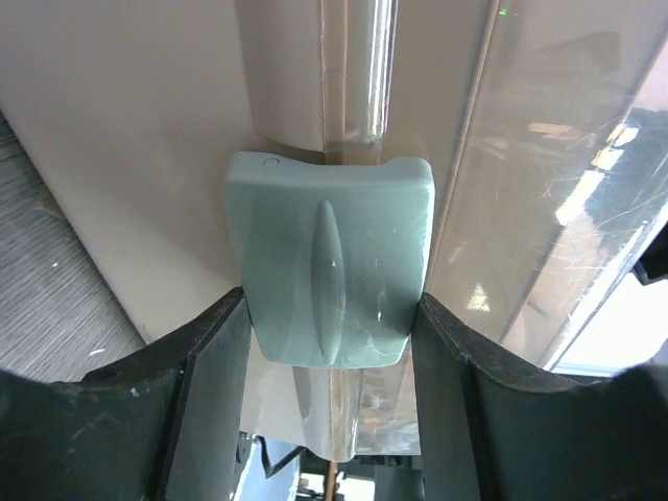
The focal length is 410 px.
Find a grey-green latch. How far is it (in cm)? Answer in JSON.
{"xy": [330, 239], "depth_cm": 10.7}
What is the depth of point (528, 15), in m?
0.086
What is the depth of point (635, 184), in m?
0.114
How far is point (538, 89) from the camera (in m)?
0.097
